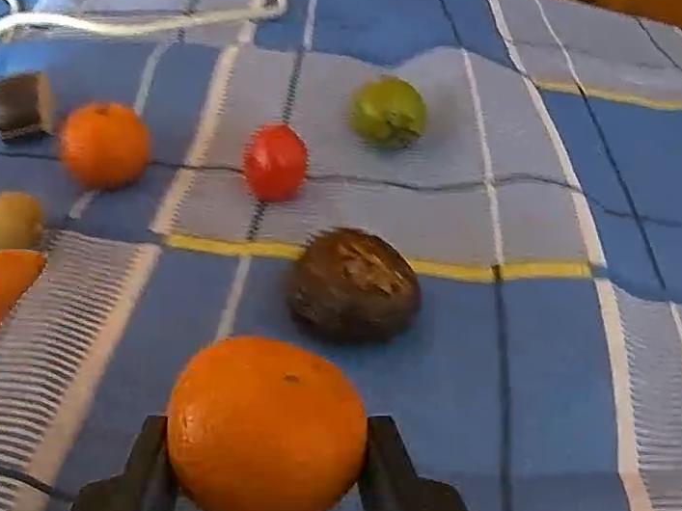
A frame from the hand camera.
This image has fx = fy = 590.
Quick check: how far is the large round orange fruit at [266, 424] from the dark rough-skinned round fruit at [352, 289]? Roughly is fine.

9 cm

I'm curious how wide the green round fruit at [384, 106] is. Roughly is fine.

3 cm

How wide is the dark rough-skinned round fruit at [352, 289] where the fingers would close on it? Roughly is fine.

4 cm

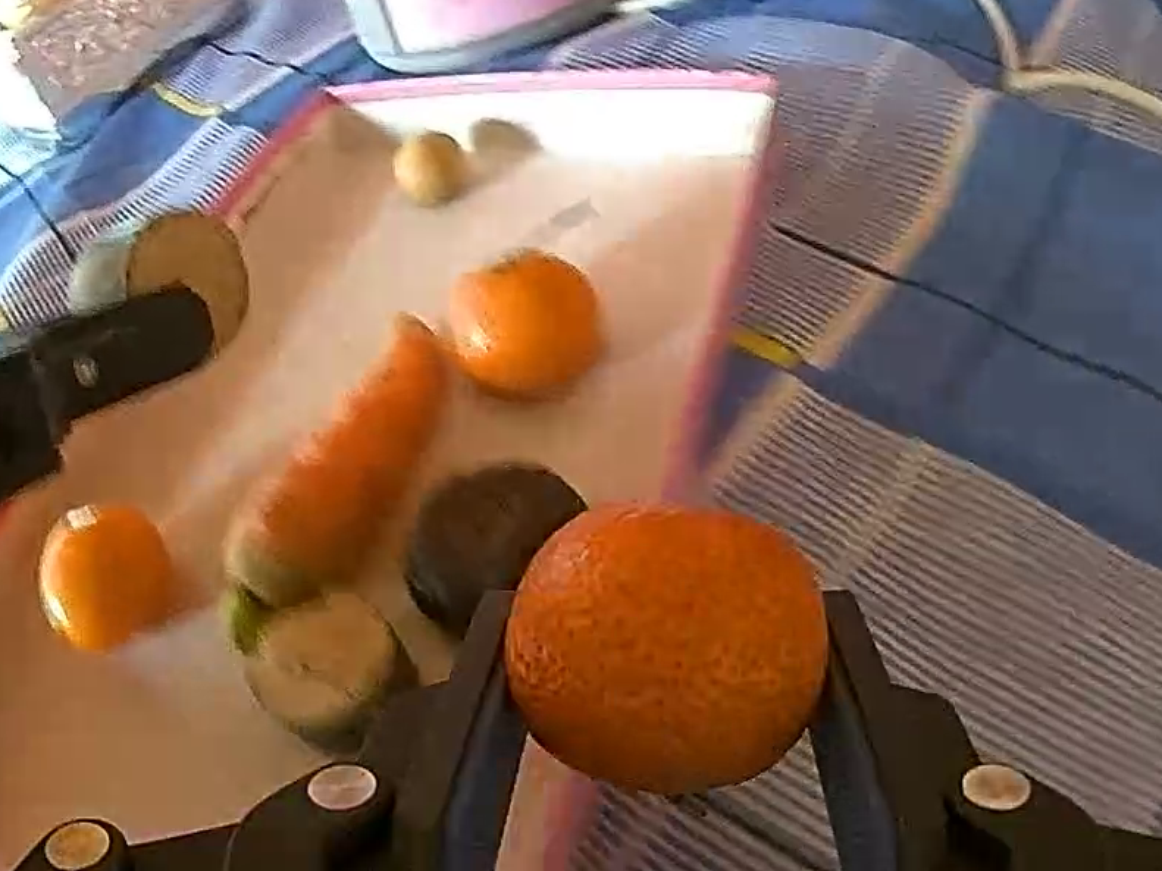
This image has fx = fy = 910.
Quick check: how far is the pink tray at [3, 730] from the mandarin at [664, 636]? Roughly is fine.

21 cm

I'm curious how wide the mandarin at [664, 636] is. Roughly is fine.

4 cm

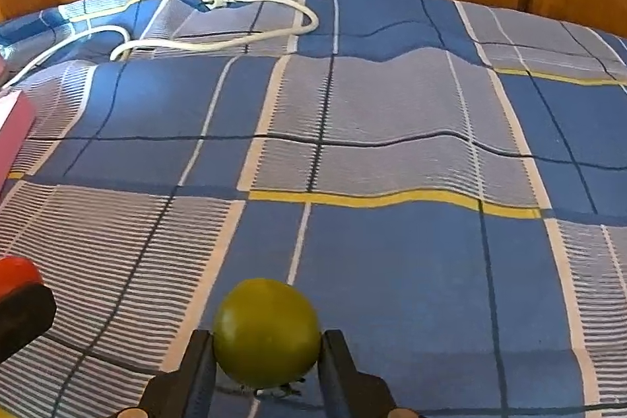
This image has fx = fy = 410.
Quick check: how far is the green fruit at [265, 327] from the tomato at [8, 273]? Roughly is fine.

9 cm

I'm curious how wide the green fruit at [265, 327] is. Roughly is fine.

3 cm

